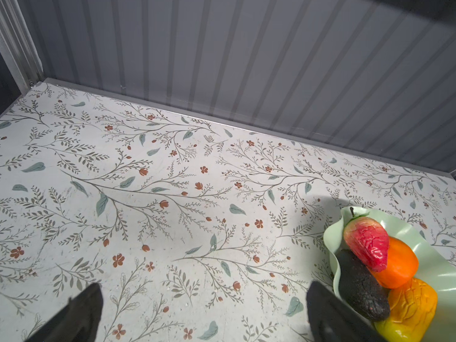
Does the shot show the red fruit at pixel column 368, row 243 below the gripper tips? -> no
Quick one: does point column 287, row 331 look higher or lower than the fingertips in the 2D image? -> lower
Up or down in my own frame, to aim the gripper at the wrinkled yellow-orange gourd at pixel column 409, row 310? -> down
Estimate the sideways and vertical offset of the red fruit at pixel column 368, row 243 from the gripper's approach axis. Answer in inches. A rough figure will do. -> 9 right / 5 down
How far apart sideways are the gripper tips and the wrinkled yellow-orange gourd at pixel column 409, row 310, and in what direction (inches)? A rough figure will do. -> 11 right
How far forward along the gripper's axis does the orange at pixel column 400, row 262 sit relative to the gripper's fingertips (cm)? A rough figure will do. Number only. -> 15
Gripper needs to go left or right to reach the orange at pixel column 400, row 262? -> right
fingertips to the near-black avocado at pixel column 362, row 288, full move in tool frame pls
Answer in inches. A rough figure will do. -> 9 right / 7 down / 5 forward
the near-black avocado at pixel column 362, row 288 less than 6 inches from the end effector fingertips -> no
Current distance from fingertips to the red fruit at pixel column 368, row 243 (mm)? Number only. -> 313
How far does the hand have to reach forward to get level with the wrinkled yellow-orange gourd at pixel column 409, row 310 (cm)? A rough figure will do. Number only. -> 11
